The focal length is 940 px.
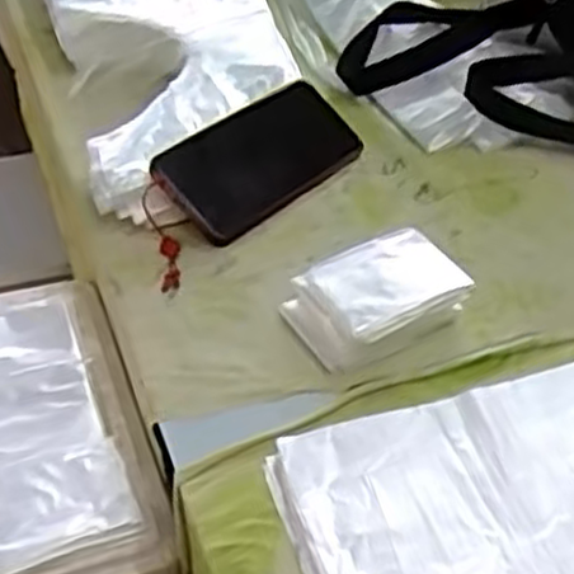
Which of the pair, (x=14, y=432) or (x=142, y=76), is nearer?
(x=14, y=432)

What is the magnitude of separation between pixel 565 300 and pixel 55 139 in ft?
1.404

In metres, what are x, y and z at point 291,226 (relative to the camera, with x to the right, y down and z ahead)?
(0.003, -0.043, 0.671)

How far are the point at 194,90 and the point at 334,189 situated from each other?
138 millimetres

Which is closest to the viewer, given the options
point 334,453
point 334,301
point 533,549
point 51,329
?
point 533,549

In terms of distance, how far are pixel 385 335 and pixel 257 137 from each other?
0.760 ft

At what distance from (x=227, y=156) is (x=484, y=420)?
29.6cm

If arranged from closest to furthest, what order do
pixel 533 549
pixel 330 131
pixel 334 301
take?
pixel 533 549 → pixel 334 301 → pixel 330 131

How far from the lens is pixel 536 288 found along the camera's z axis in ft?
1.951

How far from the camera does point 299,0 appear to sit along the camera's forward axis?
3.184ft

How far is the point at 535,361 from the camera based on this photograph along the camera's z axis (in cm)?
55.2

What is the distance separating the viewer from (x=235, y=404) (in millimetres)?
540

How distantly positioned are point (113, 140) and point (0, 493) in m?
0.277

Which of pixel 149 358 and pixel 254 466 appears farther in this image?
pixel 149 358

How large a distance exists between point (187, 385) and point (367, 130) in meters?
0.311

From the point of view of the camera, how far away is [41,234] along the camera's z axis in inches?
58.29

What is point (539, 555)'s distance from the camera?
44.6 centimetres

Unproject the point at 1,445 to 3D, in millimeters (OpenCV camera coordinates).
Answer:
(-170, 95, 574)

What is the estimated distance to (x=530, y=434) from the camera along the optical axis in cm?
50.0

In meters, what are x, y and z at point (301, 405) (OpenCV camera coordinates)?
(0.008, 0.067, 0.530)

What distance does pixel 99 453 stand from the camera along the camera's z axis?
560 millimetres

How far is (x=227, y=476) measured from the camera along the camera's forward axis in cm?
49.8

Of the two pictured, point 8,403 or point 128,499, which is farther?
point 8,403
